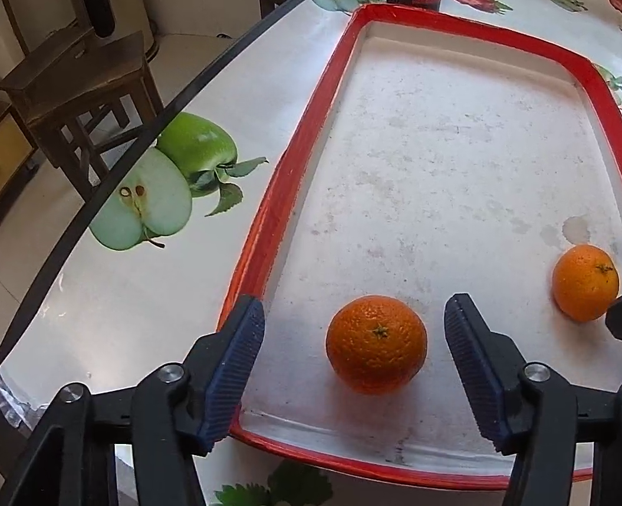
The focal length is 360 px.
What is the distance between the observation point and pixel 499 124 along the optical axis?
0.205 meters

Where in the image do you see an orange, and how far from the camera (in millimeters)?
[376, 343], 116 millimeters

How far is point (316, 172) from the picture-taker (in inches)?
7.58

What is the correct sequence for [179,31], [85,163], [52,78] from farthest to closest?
[179,31], [85,163], [52,78]

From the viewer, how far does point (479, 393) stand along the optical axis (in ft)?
0.266

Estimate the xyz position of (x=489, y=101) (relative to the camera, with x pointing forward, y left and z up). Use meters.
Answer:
(0.216, -0.124, 0.104)

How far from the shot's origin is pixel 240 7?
145.2cm

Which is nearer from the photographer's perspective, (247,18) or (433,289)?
(433,289)

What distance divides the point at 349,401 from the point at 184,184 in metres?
0.132

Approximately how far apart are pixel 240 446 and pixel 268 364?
0.037 metres

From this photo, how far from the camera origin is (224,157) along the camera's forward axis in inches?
7.64

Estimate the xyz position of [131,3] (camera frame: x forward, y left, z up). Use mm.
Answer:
(1335, 947, 1180)

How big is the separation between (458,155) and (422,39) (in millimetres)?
130

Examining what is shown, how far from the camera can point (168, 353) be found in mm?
145

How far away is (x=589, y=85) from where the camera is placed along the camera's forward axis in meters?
0.209

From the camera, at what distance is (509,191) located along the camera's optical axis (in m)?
0.179

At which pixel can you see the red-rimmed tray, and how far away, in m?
(307, 150), 0.180 m

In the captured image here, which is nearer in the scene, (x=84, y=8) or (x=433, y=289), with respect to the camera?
(x=433, y=289)

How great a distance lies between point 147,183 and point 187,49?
1.872 m
